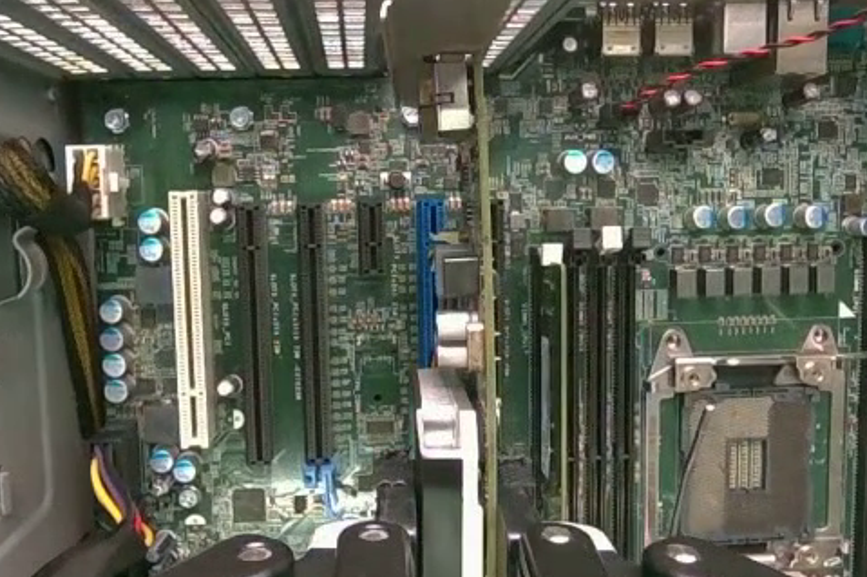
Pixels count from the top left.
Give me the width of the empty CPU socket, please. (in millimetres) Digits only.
45
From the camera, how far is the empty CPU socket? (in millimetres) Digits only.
262
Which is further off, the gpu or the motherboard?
motherboard
